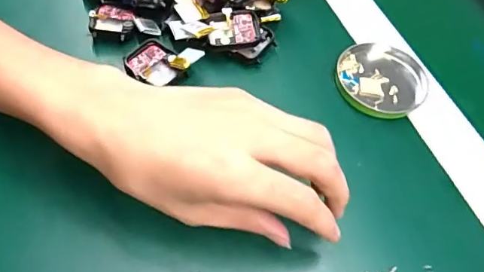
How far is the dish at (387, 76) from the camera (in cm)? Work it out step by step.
Edges: (336, 80), (428, 80)
Physical size ≈ 7.2 cm
Apparent size = 428 − 336 = 92 px
Focal length ≈ 450 px
Distance = focal length × physical size / apparent size = 450 × 7.2 / 92 = 35.2 cm
